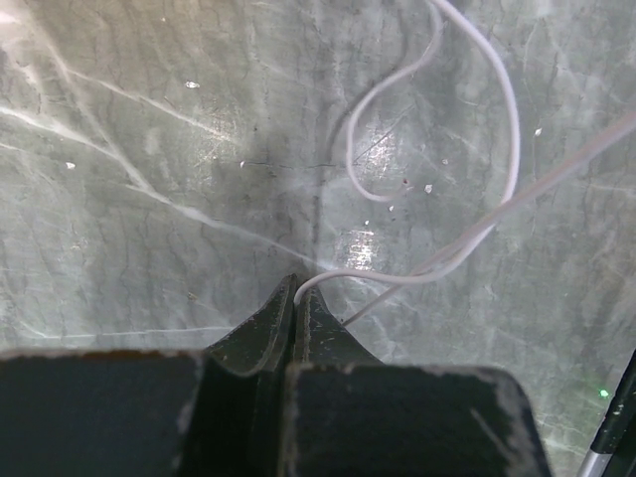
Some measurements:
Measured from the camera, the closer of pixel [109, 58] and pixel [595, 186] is pixel [109, 58].
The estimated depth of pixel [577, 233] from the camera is 156 mm.
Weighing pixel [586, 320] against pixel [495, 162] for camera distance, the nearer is pixel [495, 162].
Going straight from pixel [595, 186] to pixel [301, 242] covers 117 mm.
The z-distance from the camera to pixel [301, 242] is 147 mm.
